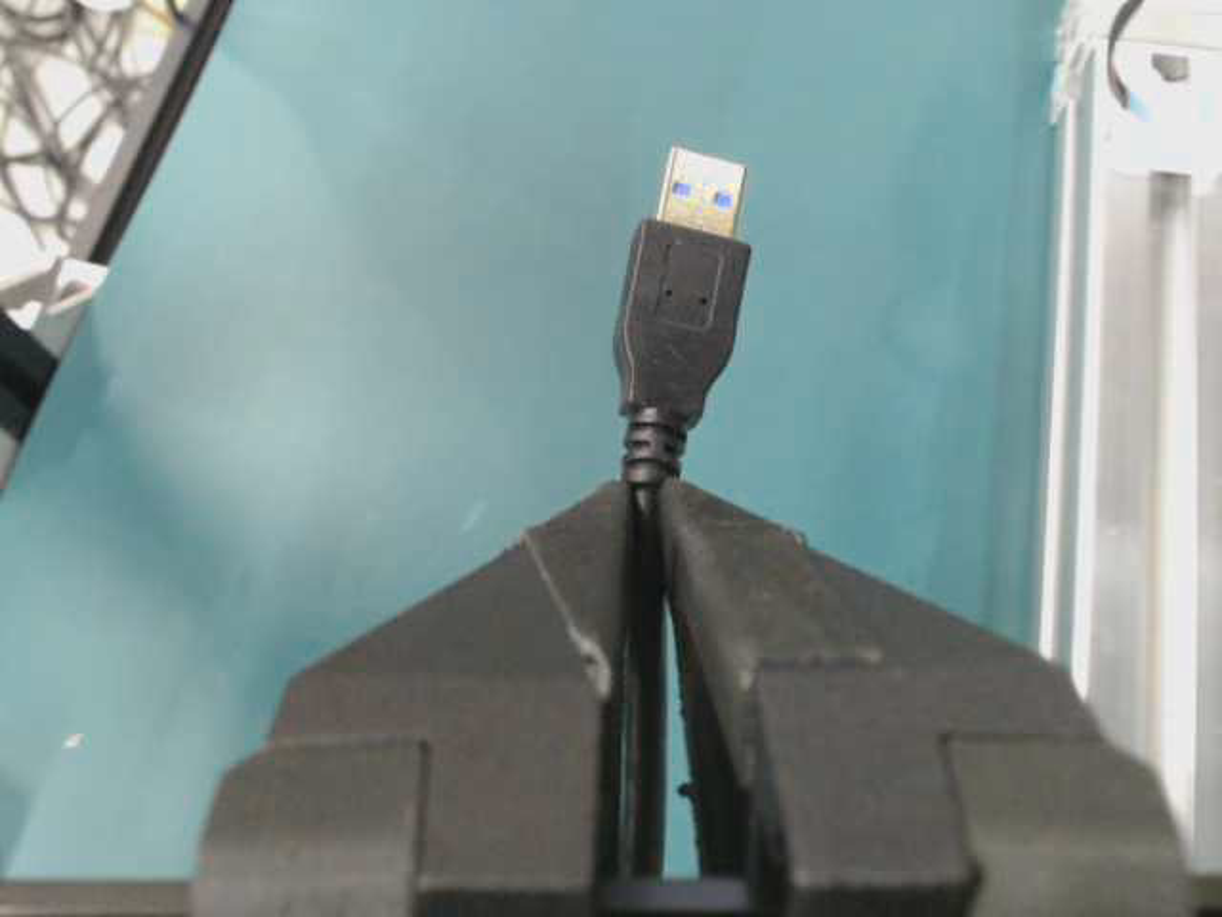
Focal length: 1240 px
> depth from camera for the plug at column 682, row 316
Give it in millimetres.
161 millimetres
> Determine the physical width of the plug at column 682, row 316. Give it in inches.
0.6 inches
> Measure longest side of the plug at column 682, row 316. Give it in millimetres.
46 millimetres
